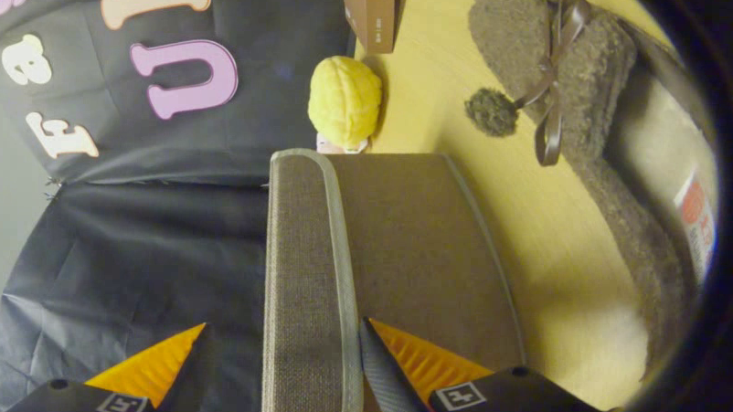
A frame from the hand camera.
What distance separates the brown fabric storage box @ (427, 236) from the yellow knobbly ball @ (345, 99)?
11.8 in.
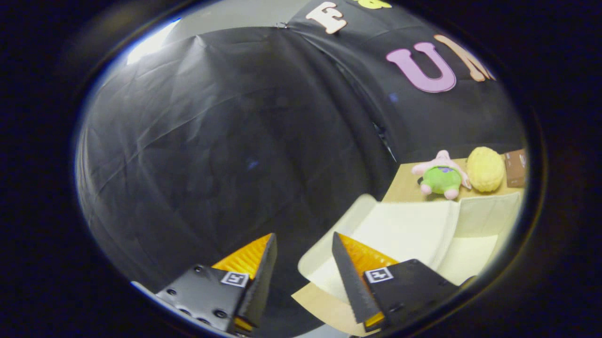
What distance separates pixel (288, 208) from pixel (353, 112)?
22.4 in.
